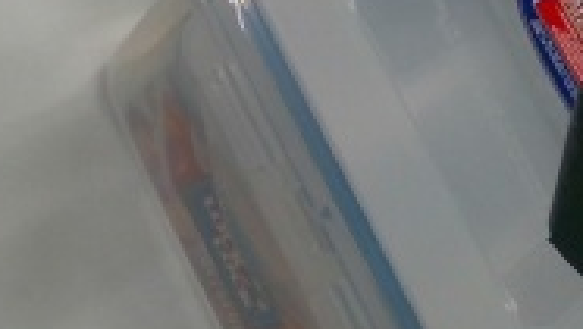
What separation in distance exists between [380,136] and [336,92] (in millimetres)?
12

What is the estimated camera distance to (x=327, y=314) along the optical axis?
0.136m

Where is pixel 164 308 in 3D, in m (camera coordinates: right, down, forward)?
(-0.031, 0.035, 0.166)

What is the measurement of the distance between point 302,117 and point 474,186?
0.143ft

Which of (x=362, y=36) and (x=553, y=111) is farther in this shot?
(x=553, y=111)

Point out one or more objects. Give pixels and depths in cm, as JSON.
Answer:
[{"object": "container", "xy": [427, 145], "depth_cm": 14.0}]

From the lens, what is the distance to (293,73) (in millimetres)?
124

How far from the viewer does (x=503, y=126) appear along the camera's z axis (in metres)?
0.155

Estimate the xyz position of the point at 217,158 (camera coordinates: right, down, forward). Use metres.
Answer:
(-0.016, -0.001, 0.144)

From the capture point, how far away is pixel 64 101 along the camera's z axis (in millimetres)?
165

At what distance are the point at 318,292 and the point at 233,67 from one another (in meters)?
0.047

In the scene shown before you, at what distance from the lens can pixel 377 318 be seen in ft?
0.411

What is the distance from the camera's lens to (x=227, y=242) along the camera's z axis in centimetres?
15.6

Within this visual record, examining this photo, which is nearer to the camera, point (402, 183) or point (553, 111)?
point (402, 183)

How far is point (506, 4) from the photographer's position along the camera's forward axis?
168 mm

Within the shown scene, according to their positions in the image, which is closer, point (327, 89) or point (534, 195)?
point (327, 89)

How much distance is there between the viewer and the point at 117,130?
0.171 metres
